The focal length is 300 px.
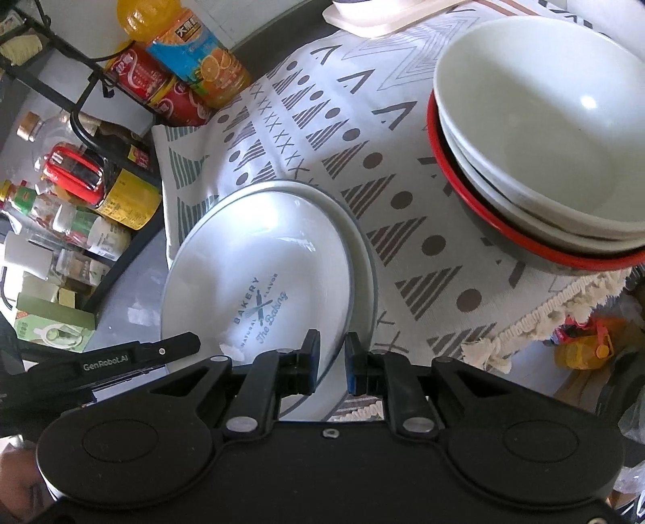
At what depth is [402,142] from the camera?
23.4 centimetres

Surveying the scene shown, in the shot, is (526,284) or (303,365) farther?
(526,284)

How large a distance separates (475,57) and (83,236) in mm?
495

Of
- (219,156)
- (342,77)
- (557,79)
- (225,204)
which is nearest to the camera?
(557,79)

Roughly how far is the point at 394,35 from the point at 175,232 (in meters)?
0.359

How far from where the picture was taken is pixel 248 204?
21.0cm

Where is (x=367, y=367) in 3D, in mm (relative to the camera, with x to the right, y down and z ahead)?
(13, 34, 98)

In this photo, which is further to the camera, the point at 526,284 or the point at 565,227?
the point at 526,284

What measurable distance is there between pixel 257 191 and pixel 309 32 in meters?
0.341

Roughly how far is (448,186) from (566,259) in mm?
128

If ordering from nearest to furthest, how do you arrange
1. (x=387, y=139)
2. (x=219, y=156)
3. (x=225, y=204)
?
(x=225, y=204)
(x=387, y=139)
(x=219, y=156)

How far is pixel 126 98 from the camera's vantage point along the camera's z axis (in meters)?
0.335

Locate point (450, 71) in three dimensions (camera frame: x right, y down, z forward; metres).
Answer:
(0.063, -0.103, 0.125)

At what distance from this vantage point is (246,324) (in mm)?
201

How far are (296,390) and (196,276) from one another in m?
0.162

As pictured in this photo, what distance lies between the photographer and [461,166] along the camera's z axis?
0.123 meters

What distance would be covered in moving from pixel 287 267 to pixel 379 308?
70 millimetres

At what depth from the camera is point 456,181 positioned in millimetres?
127

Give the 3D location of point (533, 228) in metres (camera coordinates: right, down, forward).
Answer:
(0.082, -0.015, 0.101)

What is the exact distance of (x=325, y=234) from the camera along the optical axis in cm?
17.7

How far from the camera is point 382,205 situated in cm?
22.8

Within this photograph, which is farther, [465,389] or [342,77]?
[342,77]

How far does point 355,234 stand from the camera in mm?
169
